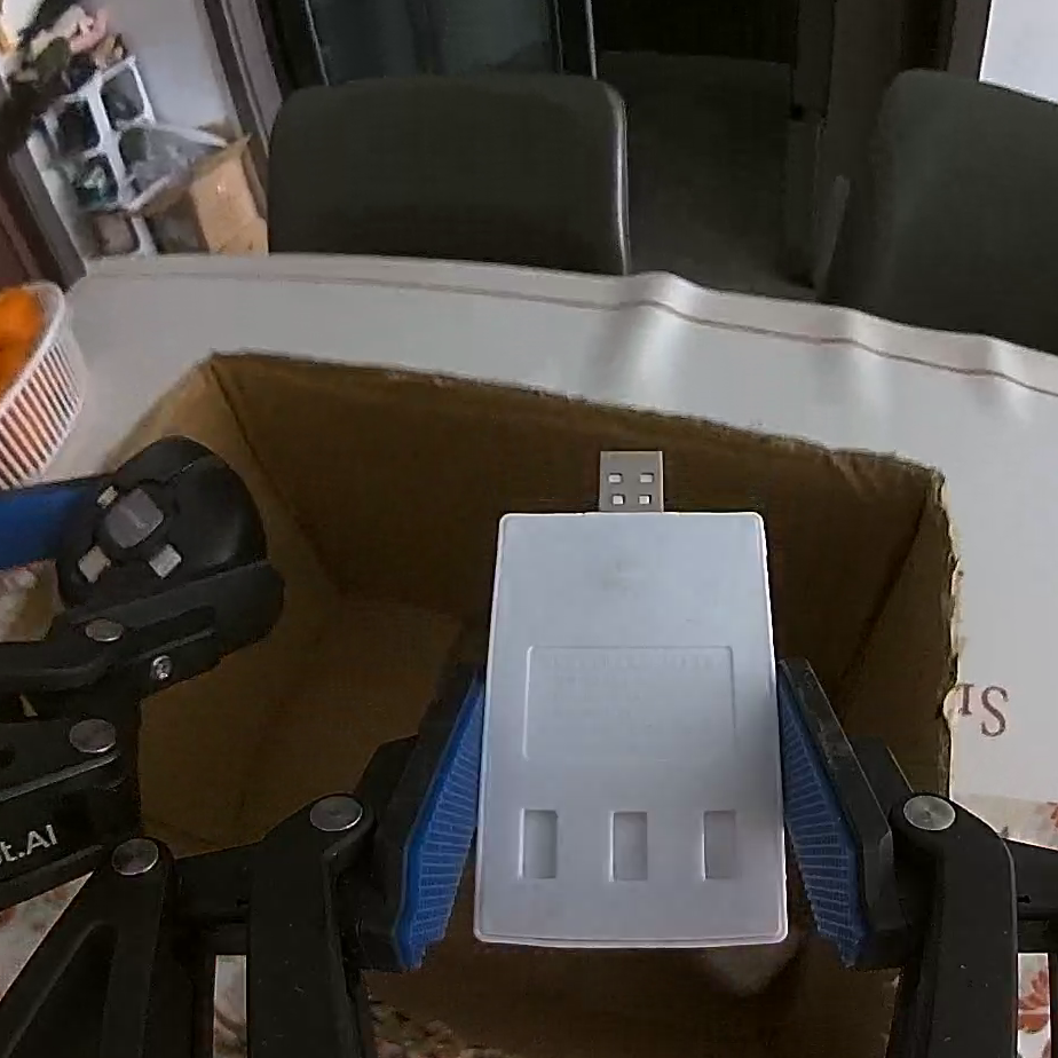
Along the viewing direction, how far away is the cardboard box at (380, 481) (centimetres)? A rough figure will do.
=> 23 centimetres or so.
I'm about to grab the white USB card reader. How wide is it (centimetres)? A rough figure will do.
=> Around 5 centimetres across.
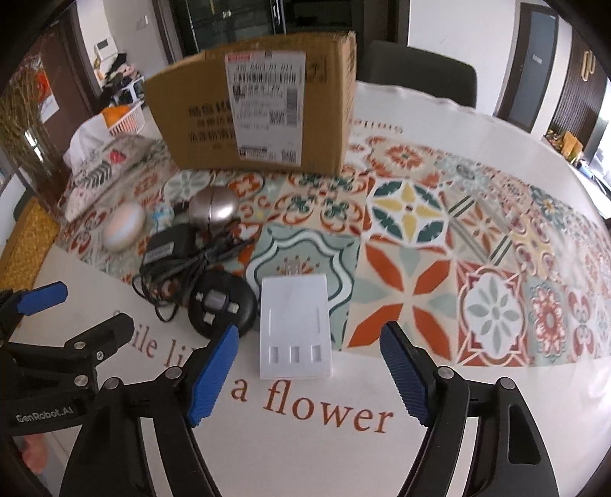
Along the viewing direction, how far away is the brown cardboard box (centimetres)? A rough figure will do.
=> 18 centimetres or so.
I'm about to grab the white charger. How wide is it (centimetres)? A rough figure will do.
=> Around 5 centimetres across.
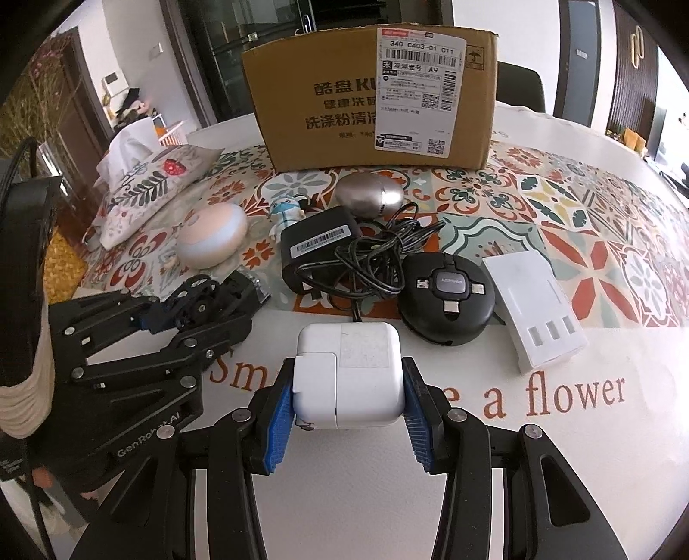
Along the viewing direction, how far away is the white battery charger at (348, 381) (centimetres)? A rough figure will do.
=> 10 centimetres or so.
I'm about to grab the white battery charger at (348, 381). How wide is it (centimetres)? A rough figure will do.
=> Around 4 centimetres across.
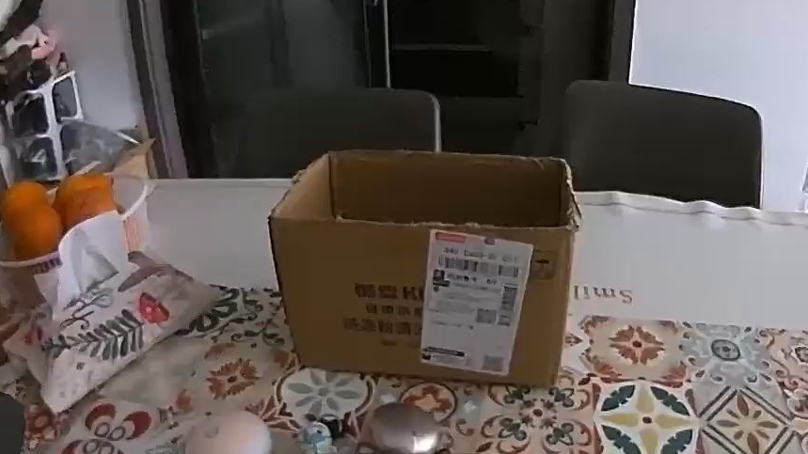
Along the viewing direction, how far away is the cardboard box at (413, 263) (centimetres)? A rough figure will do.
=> 43 centimetres or so.
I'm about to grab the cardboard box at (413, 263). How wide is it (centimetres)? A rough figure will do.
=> Around 23 centimetres across.
